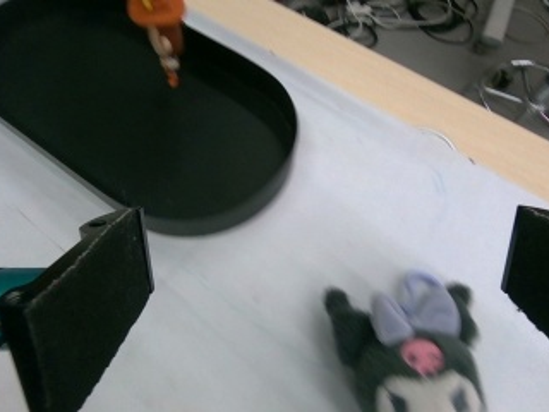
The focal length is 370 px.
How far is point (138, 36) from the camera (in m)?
0.343
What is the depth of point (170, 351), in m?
0.223
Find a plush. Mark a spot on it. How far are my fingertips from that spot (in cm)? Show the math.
Where the fingertips would meet: pixel (315, 227), depth ≈ 11.2 cm
Plush: pixel (414, 354), depth ≈ 18.4 cm
Ahead = object depth − fingertip depth = 18.4 − 11.2 = 7.2 cm
Right of the fingertips ≈ 5.5 cm
Down from the fingertips ≈ 6.7 cm
Straight-line distance = √(ahead² + right² + down²) = √(7.2² + 5.5² + 6.7²) = 11.3 cm
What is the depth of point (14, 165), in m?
0.277
